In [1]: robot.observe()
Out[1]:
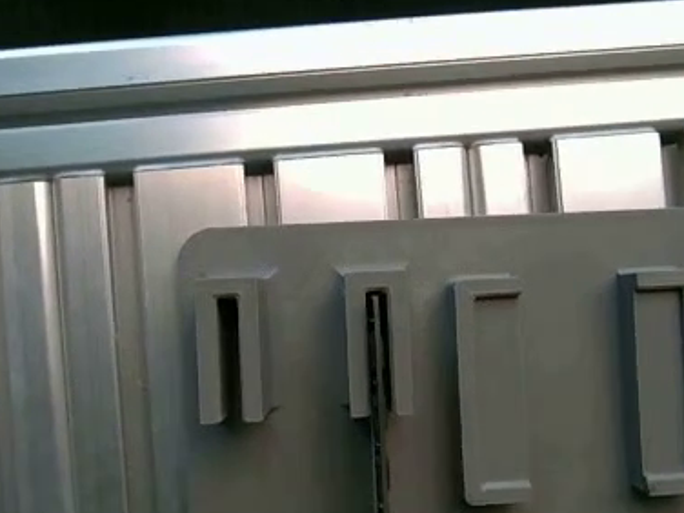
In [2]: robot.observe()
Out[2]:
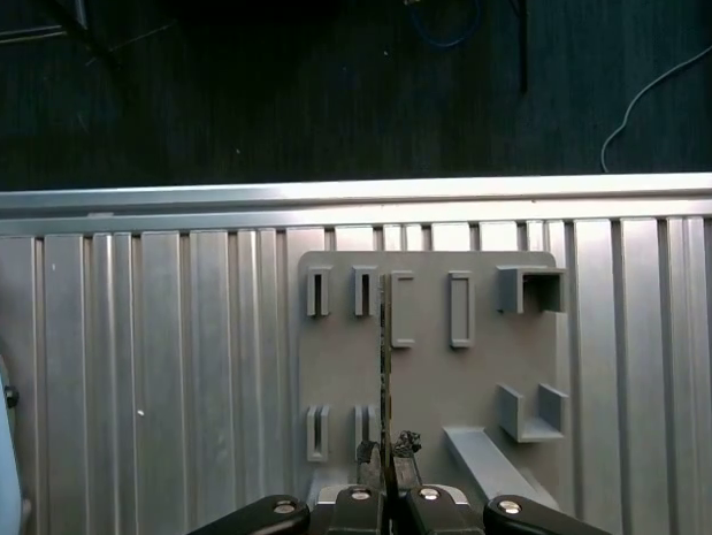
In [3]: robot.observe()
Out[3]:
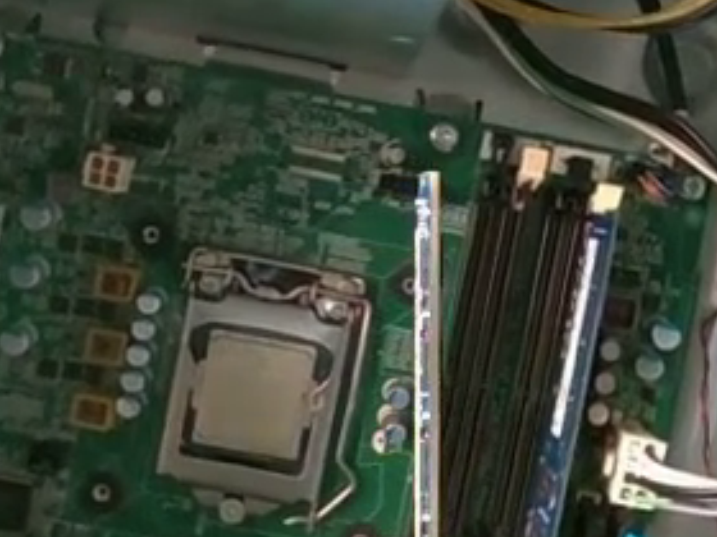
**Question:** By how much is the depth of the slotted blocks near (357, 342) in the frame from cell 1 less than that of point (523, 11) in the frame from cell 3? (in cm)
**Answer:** 8.9 centimetres

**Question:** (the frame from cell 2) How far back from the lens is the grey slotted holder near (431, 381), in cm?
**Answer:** 36.3 centimetres

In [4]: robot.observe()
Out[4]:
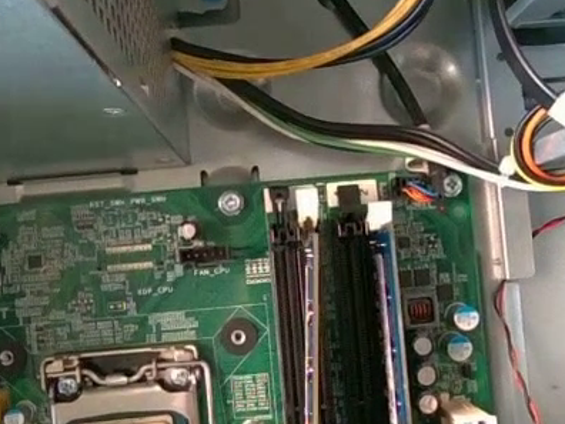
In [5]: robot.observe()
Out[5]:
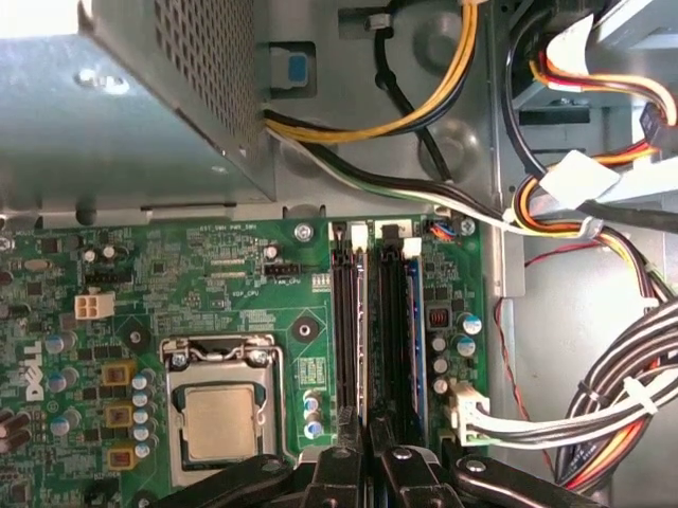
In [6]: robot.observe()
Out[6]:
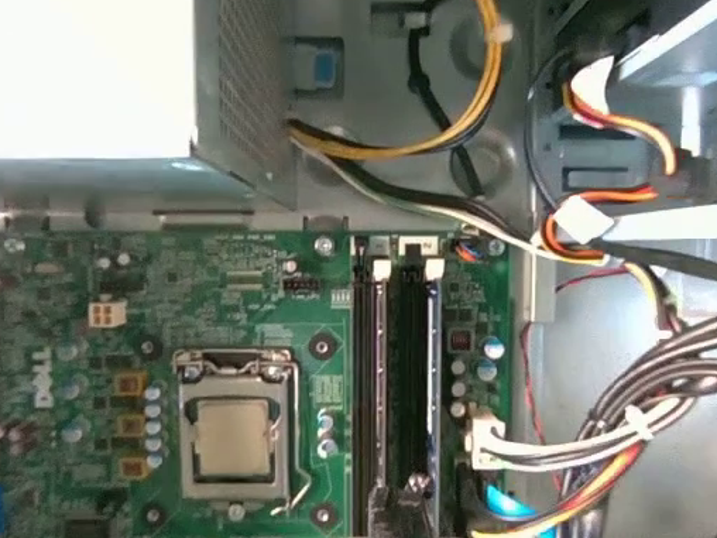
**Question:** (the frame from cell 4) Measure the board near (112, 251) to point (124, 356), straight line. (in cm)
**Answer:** 3.4 centimetres

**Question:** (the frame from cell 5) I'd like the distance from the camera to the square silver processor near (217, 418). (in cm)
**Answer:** 18.2 centimetres

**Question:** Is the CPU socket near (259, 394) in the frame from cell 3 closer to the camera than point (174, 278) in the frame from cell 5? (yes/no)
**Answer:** No

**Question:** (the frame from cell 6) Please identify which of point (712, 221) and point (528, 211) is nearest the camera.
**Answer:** Point (712, 221)

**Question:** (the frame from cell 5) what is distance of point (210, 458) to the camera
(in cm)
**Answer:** 18.2 centimetres

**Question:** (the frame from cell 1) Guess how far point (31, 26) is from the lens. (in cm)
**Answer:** 105.3 centimetres

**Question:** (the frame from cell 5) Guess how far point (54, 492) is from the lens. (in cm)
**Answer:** 18.6 centimetres

